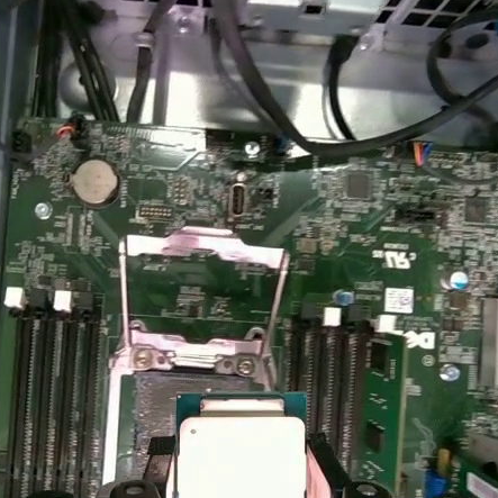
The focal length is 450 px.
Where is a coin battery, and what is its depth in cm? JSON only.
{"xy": [94, 182], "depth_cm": 20.1}
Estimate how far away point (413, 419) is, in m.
0.208
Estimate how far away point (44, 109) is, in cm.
22.1
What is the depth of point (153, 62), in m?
0.225
